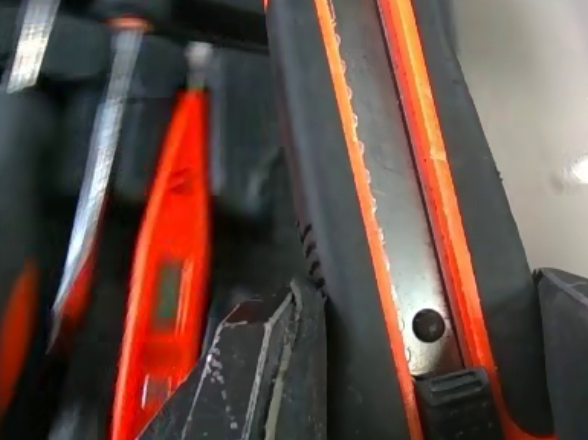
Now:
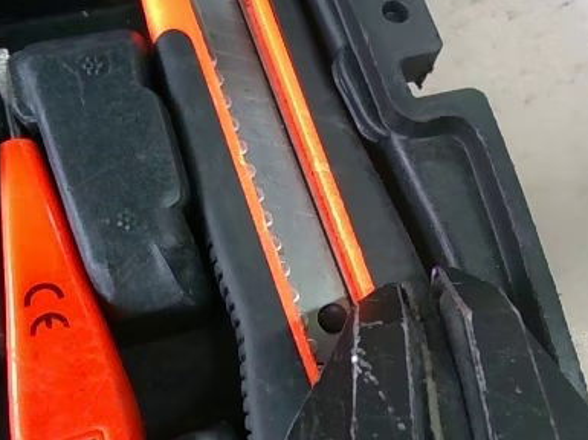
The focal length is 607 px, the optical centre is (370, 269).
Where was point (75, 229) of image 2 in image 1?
[213, 151]
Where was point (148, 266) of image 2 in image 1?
[246, 186]
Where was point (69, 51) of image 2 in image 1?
[244, 58]
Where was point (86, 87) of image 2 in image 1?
[246, 80]
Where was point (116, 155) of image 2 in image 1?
[251, 121]
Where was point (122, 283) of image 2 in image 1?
[228, 189]
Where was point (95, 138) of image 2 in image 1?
[242, 108]
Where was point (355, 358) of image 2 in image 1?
on the gripper
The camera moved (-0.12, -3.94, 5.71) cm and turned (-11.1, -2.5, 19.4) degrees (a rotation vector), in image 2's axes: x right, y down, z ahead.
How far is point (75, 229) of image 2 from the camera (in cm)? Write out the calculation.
In image 1: (213, 151)
Lens distortion: small
Without the rotation = (213, 151) rotated by (11.1, 2.5, -19.4) degrees = (182, 85)
Disparity in y = 85 - 229 = -144 px
Pixels from centre = 85 - 269 = -184 px
Depth = (focal length * move down - pixels from centre * move ahead) / disparity = (607 * (-3.94) - (-184) * 5.71) / (-144) = (-2391.58 - (-1050.64)) / (-144) = -1340.94 / (-144) = 9.3 cm
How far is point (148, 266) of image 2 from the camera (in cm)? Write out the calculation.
In image 1: (246, 186)
Lens distortion: small
Without the rotation = (246, 186) rotated by (11.1, 2.5, -19.4) degrees = (227, 109)
Disparity in y = 109 - 266 = -157 px
Pixels from centre = 109 - 269 = -160 px
Depth = (focal length * move down - pixels from centre * move ahead) / disparity = (607 * (-3.94) - (-160) * 5.71) / (-157) = (-2391.58 - (-913.6)) / (-157) = -1477.98 / (-157) = 9.4 cm
